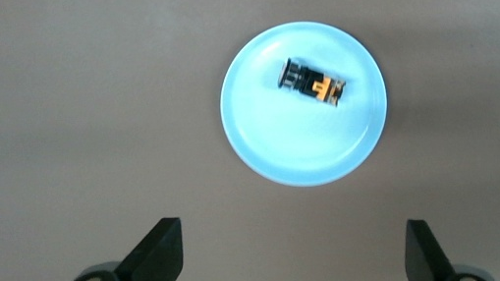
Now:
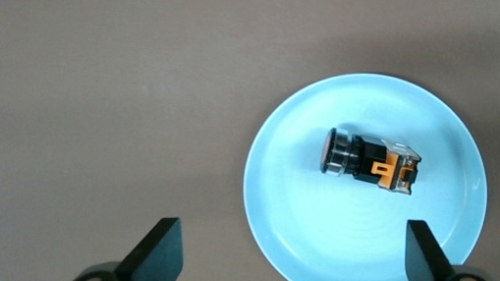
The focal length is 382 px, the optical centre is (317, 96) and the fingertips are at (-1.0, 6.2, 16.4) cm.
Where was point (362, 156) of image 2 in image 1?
[307, 78]
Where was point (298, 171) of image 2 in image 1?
[261, 87]
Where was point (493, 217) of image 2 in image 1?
[390, 130]
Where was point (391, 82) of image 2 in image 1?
[331, 30]
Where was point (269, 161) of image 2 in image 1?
[241, 79]
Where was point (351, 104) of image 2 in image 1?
[302, 44]
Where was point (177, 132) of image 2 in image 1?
[171, 54]
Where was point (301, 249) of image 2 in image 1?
[259, 146]
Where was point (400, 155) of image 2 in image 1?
[332, 79]
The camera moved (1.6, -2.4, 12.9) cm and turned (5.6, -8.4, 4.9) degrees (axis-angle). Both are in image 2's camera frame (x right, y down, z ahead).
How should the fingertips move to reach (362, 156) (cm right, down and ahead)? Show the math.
In image 1: (307, 78)
Lens distortion: small
Without the rotation = (307, 78) rotated by (-5.6, 8.4, -4.9) degrees = (363, 114)
Parallax in y = 114 − 156 = -42 px
Pixels from centre = 114 − 96 = 18 px
Depth = (focal length × move down − pixels from centre × move ahead) ÷ parallax = (382 × (-2.4) − 18 × 12.9) ÷ (-42) = (-916.8 − 232.2) ÷ (-42) = -1149 ÷ (-42) = 27.4 cm
Right of the camera = (x − centre x) × depth ÷ focal length = (362 − 317) × 27.4 ÷ 382 = 3.2 cm
Down from the camera = (y − centre y) × depth ÷ focal length = (156 − 96) × 27.4 ÷ 382 = 4.3 cm
Offset = (right, down, depth) − fingertips = (3.2, 4.3, 27.4) − (-1.0, 6.2, 16.4) = (4.2, -1.9, 11.0) cm
Would closing now pinch that exact spot? no
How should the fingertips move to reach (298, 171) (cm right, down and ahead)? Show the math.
In image 1: (261, 87)
Lens distortion: small
Without the rotation = (261, 87) rotated by (-5.6, 8.4, -4.9) degrees = (318, 127)
Parallax in y = 127 − 171 = -44 px
Pixels from centre = 127 − 96 = 31 px
Depth = (focal length × move down − pixels from centre × move ahead) ÷ parallax = (382 × (-2.4) − 31 × 12.9) ÷ (-44) = (-916.8 − 399.9) ÷ (-44) = -1316.7 ÷ (-44) = 29.9 cm
Right of the camera = (x − centre x) × depth ÷ focal length = (298 − 317) × 29.9 ÷ 382 = -1.5 cm
Down from the camera = (y − centre y) × depth ÷ focal length = (171 − 96) × 29.9 ÷ 382 = 5.9 cm
Offset = (right, down, depth) − fingertips = (-1.5, 5.9, 29.9) − (-1.0, 6.2, 16.4) = (-0.5, -0.3, 13.5) cm
Would closing now pinch that exact spot? no
